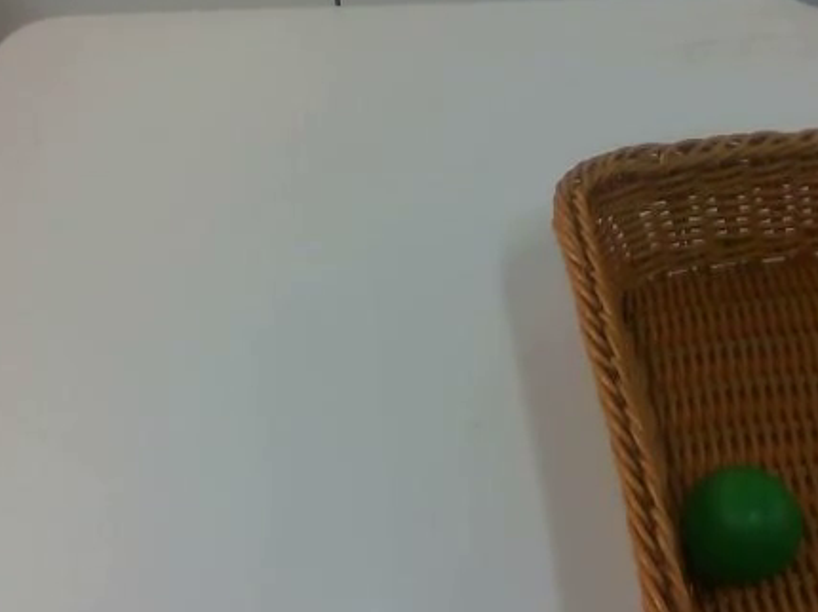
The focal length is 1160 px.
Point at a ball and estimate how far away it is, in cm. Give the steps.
Position in the image: (740, 523)
Edge pixels: (742, 466), (742, 584)
Apparent size = 584 − 466 = 118 px
Real size ≈ 4.5 cm
Depth = focal length × real size ÷ apparent size = 1160 × 4.5 ÷ 118 = 44.2 cm
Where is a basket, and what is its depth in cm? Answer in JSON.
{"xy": [613, 398], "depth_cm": 46.0}
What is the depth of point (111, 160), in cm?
68.3
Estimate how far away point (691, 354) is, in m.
0.541
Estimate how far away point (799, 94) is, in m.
0.687
